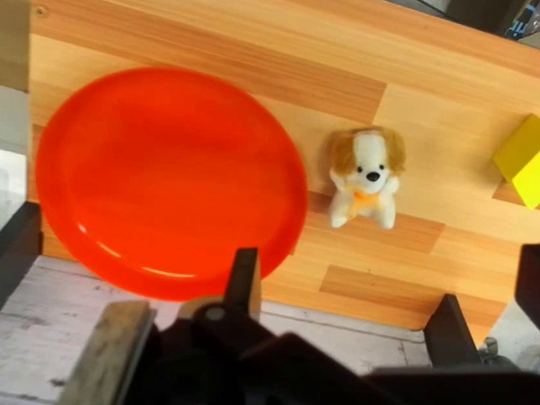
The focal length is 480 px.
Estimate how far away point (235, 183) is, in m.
0.342
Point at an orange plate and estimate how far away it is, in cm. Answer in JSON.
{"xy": [173, 178], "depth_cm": 33.9}
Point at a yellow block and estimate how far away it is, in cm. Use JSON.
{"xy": [535, 161], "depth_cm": 29.6}
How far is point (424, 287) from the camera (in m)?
0.397
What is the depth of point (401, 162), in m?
0.331
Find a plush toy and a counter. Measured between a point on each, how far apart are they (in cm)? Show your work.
Plush toy: at (368, 181), depth ≈ 32.2 cm
Counter: at (447, 131), depth ≈ 32.8 cm
Offset in the image plane ≈ 6.5 cm
Depth offset = 32.8 − 32.2 = 0.6 cm
Distance = √(offset in the image plane² + depth offset²) = √(6.5² + 0.6²) = 6.5 cm
